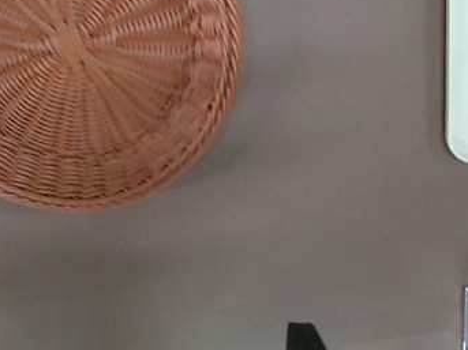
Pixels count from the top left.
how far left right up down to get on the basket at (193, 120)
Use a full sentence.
For the TCP to aim directly at the basket, the required in-plane correction is 1.2 inches right and 1.4 inches up.
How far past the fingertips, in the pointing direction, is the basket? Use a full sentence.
The approach depth from the fingertips to the basket is about 12.5 inches.
